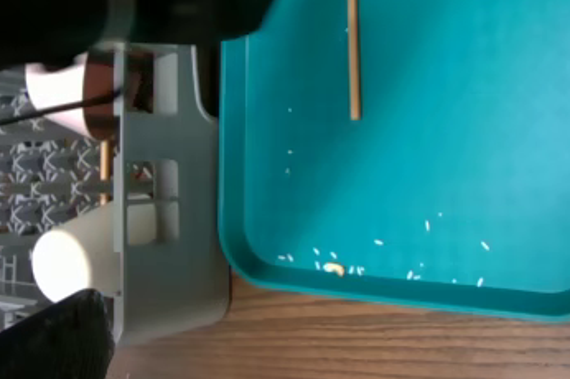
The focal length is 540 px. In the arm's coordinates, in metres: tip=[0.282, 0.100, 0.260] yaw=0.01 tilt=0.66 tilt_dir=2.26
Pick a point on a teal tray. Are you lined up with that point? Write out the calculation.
Teal tray: pixel (387, 193)
Where the gripper would land if it went straight down: (550, 208)
Gap right in the picture ≈ -0.111 m
Gap up in the picture ≈ 0.006 m
Picture right, in the arm's axes = (cos(yaw), sin(yaw)) = (cos(0.01), sin(0.01)) = (1.000, 0.010)
Picture up, in the arm's axes = (-sin(yaw), cos(yaw)) = (-0.010, 1.000)
Move = gap right × picture right + gap up × picture up = -0.111 × (1.000, 0.010) + 0.006 × (-0.010, 1.000) = (-0.111, 0.005) m
New position = tip + move = (0.282, 0.100) + (-0.111, 0.005) = (0.171, 0.105) m
Length of the move = √((-0.111)² + 0.005²) = 0.111 m
Lined up (within 0.02 m)? 0.111 ≥ 0.02, so no
